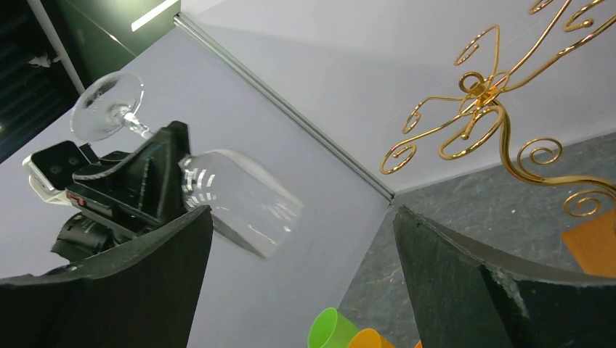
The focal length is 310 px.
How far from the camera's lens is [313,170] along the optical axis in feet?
3.51

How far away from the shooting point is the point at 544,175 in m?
0.60

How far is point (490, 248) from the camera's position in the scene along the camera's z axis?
0.09 m

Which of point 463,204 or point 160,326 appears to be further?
point 463,204

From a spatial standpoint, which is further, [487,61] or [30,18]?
[30,18]

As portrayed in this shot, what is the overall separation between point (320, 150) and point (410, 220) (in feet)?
3.19

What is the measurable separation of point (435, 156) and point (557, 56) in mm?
448

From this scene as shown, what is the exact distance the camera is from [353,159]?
1.11 meters

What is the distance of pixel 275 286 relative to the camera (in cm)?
94.0

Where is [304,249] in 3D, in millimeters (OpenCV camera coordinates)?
(-8, 235, 997)

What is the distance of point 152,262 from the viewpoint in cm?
9.0

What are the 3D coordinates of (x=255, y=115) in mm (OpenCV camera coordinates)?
(-168, -195, 1031)

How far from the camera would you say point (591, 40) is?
1.613 feet

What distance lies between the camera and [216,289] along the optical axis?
2.878 feet

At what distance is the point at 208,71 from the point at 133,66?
0.21 m

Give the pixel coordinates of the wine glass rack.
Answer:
(483,109)

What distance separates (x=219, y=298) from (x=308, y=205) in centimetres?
38.4

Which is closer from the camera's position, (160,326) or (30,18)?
(160,326)
